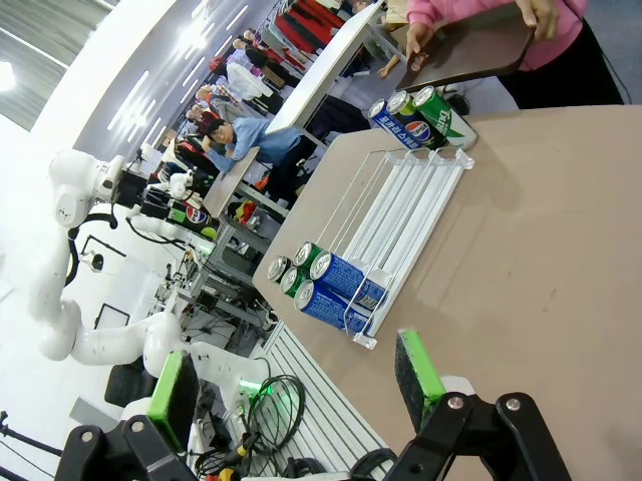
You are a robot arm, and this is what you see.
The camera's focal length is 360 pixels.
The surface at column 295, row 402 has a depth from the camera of 92.0 centimetres.
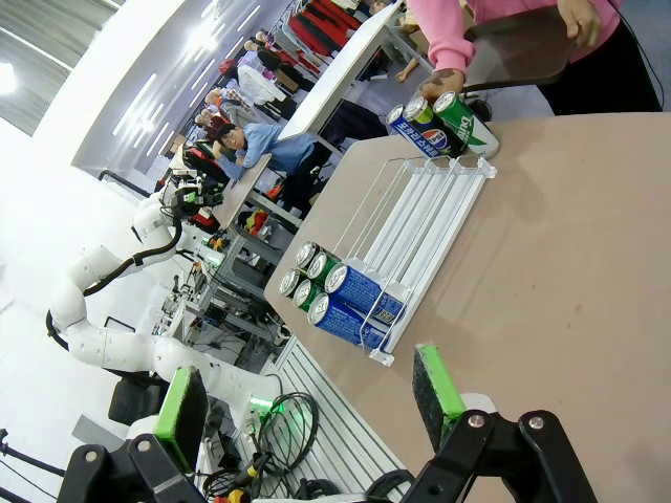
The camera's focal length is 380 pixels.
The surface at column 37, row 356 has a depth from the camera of 304.8 centimetres.
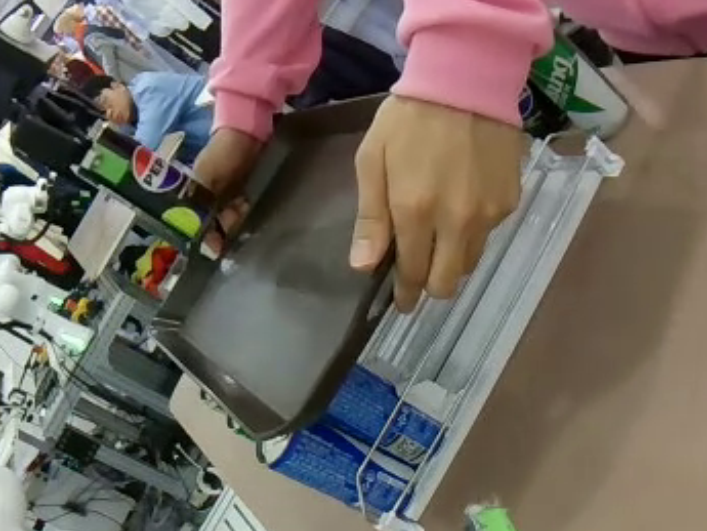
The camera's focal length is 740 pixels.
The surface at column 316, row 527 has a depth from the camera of 69.4 centimetres.
